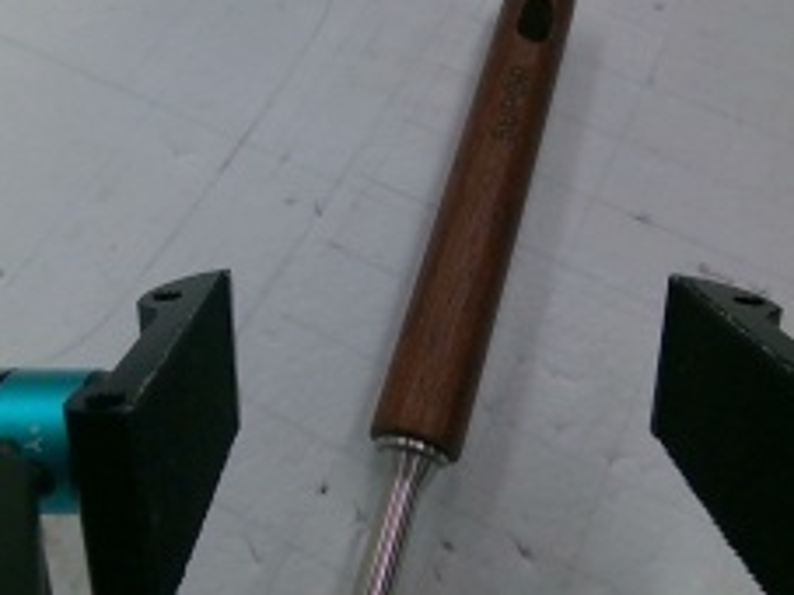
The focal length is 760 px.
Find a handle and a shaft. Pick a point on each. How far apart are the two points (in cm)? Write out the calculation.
Handle: at (480, 204), depth ≈ 15.5 cm
Shaft: at (379, 572), depth ≈ 13.7 cm
Difference in the image plane ≈ 7.1 cm
Depth difference = 15.5 - 13.7 = 1.8 cm
Straight-line distance = sqrt(difference in the image plane^2 + depth difference^2) = sqrt(7.1^2 + 1.8^2) = 7.3 cm
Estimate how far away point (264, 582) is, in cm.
13.8
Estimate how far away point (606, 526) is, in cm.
14.3
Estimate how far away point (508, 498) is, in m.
0.145
